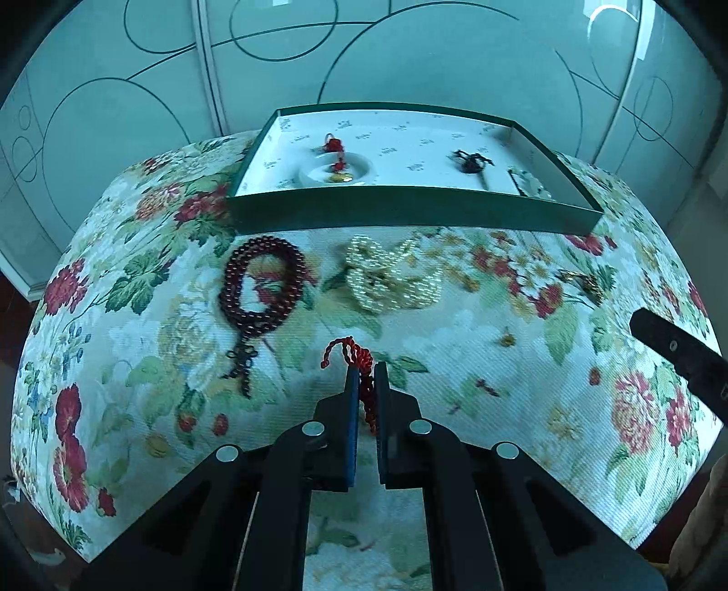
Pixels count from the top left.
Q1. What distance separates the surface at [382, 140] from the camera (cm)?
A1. 28.3 cm

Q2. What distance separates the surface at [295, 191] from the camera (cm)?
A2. 16.5 cm

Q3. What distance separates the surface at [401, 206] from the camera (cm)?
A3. 18.4 cm

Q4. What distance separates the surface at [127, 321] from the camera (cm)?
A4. 14.9 cm

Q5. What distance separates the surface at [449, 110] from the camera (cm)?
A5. 29.0 cm

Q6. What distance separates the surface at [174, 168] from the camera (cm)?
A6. 27.1 cm

